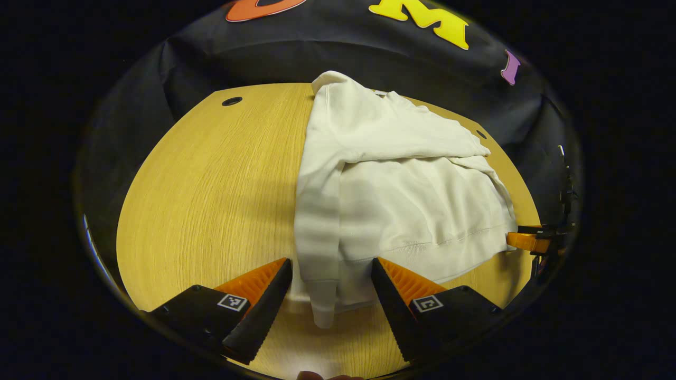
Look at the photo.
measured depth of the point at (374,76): 15 inches
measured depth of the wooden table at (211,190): 6 inches
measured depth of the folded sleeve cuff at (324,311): 4 inches
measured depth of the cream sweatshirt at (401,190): 7 inches
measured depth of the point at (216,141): 8 inches
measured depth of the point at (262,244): 5 inches
